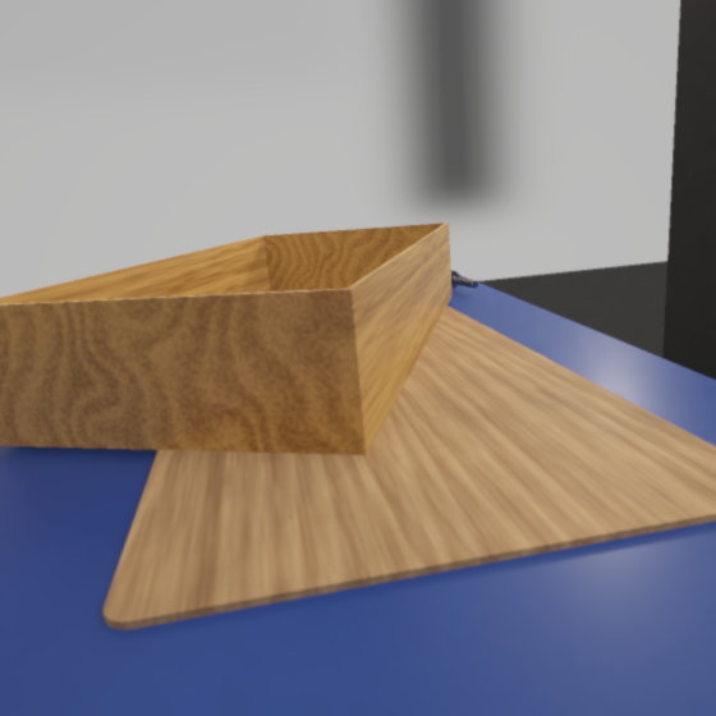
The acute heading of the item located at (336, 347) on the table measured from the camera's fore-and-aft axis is 15 deg.
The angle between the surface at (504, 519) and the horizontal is 0 deg.
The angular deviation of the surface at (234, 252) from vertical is 0 deg.
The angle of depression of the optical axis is 15 deg.
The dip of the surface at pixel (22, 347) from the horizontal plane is 90 deg.
